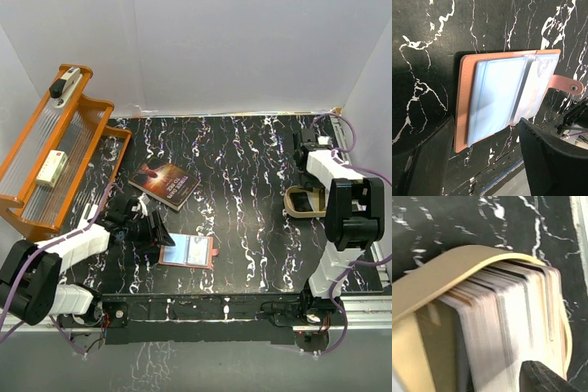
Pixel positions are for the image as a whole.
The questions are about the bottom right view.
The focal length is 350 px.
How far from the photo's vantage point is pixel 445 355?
0.565ft

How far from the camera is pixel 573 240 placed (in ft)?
0.794

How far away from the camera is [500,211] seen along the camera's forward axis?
205 millimetres

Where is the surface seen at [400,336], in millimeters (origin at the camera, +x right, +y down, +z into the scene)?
(-48, 23, 183)

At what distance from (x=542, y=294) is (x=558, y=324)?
2.0 centimetres

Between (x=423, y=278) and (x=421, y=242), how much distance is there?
0.029 metres

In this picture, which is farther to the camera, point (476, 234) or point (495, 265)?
point (476, 234)

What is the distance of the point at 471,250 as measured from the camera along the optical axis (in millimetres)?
173

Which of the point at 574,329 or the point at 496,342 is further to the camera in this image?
the point at 574,329

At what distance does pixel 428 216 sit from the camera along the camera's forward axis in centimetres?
18.2

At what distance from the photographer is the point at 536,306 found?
15.5cm

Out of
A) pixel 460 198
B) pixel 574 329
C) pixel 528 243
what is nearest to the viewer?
pixel 460 198

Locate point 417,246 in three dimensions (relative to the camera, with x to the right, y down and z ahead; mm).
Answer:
(-38, -24, 182)

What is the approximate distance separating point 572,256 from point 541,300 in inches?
3.93

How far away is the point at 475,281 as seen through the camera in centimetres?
15.7

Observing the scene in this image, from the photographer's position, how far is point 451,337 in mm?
156

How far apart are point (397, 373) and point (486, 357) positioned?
0.065 m
